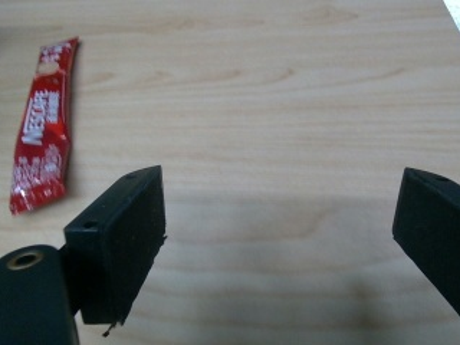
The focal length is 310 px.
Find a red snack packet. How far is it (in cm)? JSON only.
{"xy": [43, 140], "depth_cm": 16.0}
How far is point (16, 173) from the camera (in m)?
0.15
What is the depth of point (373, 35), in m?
0.21
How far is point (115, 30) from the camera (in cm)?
23.8
